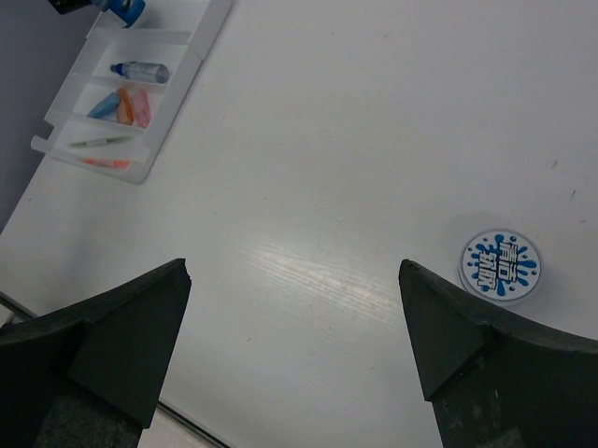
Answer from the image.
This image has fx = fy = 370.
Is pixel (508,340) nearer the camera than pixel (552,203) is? yes
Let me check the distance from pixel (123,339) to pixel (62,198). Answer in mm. 656 millimeters
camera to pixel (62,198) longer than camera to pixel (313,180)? yes
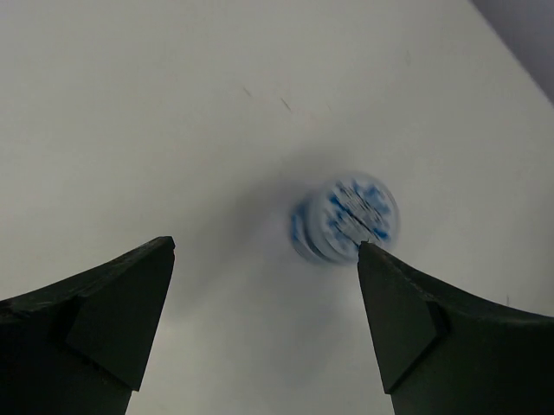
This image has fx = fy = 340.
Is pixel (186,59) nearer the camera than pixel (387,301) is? no
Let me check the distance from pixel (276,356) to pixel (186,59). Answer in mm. 262 millimeters
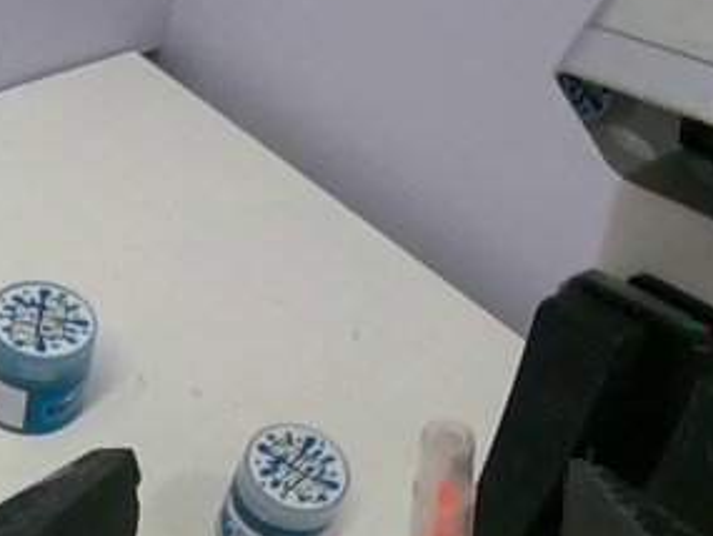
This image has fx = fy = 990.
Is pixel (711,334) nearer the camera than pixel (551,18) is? yes
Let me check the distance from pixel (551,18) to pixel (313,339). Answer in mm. 302 millimeters
